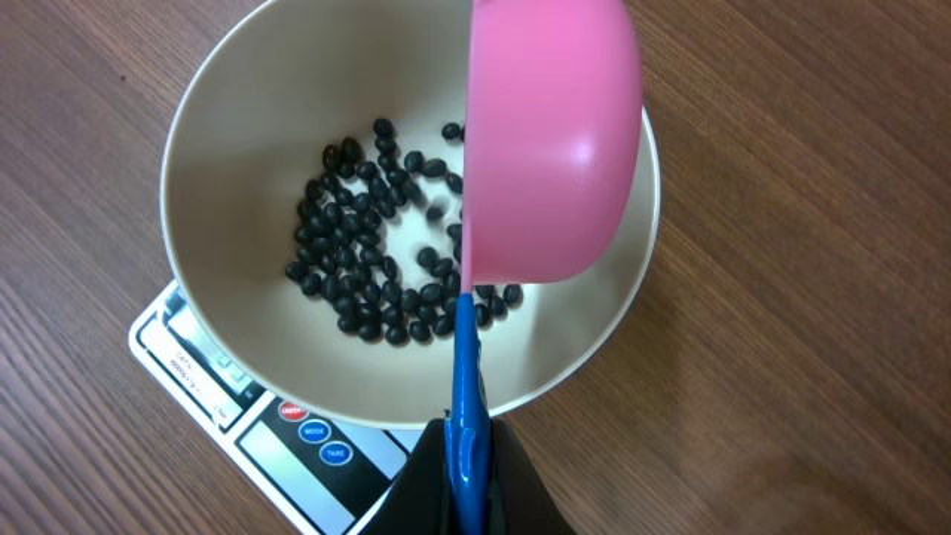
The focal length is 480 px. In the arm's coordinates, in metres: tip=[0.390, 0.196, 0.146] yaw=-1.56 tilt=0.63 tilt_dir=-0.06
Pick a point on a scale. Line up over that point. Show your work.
Scale: at (321, 462)
Spot straight below the gripper: (454, 395)
Gap right in the image ≈ -0.061 m
Gap up in the image ≈ -0.029 m
Image right, in the arm's axes = (cos(yaw), sin(yaw)) = (cos(-1.56), sin(-1.56)) = (0.011, -1.000)
Image up, in the arm's axes = (-sin(yaw), cos(yaw)) = (1.000, 0.011)
Move = gap right * image right + gap up * image up = -0.061 * (0.011, -1.000) + (-0.029) * (1.000, 0.011) = (-0.030, 0.061) m
New position = tip + move = (0.390, 0.196) + (-0.030, 0.061) = (0.360, 0.257) m
Distance to move = sqrt((-0.030)^2 + 0.061^2) = 0.068 m
Already lined up (within 0.02 m)? 0.068 >= 0.02, so no
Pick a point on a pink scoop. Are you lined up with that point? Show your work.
Pink scoop: at (553, 109)
Spot straight below the gripper: (454, 395)
Gap right in the image ≈ 0.015 m
Gap up in the image ≈ 0.062 m
Image right, in the arm's axes = (cos(yaw), sin(yaw)) = (cos(-1.56), sin(-1.56)) = (0.011, -1.000)
Image up, in the arm's axes = (-sin(yaw), cos(yaw)) = (1.000, 0.011)
Move = gap right * image right + gap up * image up = 0.015 * (0.011, -1.000) + 0.062 * (1.000, 0.011) = (0.062, -0.014) m
New position = tip + move = (0.390, 0.196) + (0.062, -0.014) = (0.452, 0.182) m
Distance to move = sqrt(0.062^2 + (-0.014)^2) = 0.064 m
Lined up (within 0.02 m)? 0.064 >= 0.02, so no
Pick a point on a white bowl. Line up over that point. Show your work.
White bowl: at (329, 64)
Spot straight below the gripper: (454, 395)
Gap right in the image ≈ -0.056 m
Gap up in the image ≈ 0.138 m
Image right, in the arm's axes = (cos(yaw), sin(yaw)) = (cos(-1.56), sin(-1.56)) = (0.011, -1.000)
Image up, in the arm's axes = (-sin(yaw), cos(yaw)) = (1.000, 0.011)
Move = gap right * image right + gap up * image up = -0.056 * (0.011, -1.000) + 0.138 * (1.000, 0.011) = (0.137, 0.058) m
New position = tip + move = (0.390, 0.196) + (0.137, 0.058) = (0.527, 0.254) m
Distance to move = sqrt(0.137^2 + 0.058^2) = 0.149 m
Already lined up (within 0.02 m)? 0.149 >= 0.02, so no
